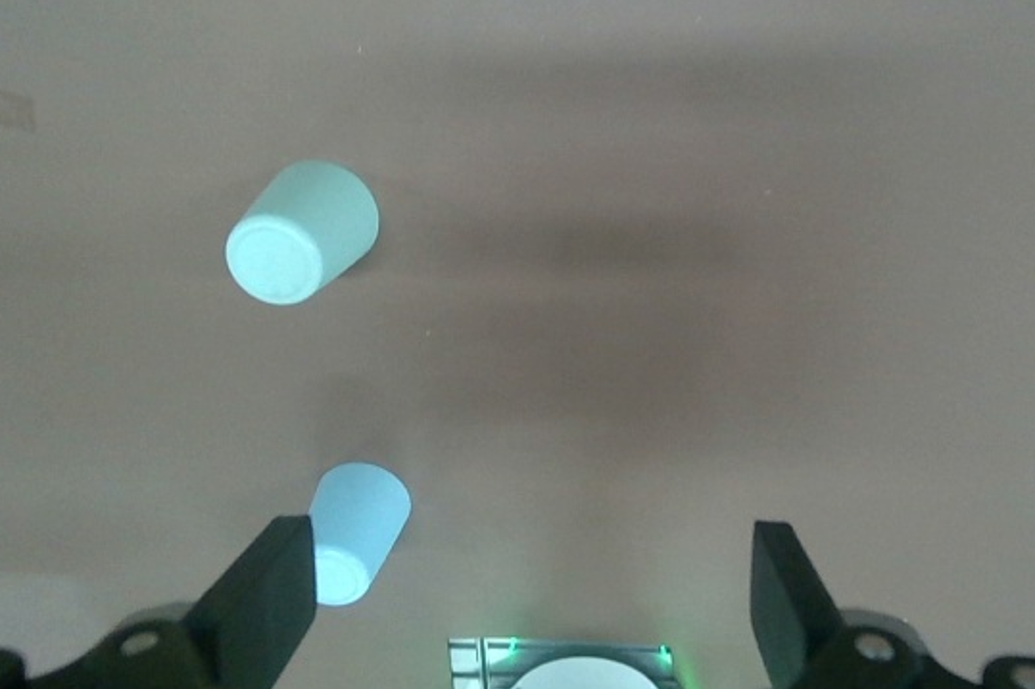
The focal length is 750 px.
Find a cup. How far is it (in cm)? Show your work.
Position in the image: (361, 503)
Edge pixels: (311, 516), (387, 553)
Apparent size = √((387 - 311)² + (553 - 516)²) = 85 px
Real size ≈ 6.2 cm
Distance from the camera = focal length · real size / apparent size = 750 · 6.2 / 85 = 54.7 cm
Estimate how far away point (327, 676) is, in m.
0.686
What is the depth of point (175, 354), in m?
0.546
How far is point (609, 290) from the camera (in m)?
0.515
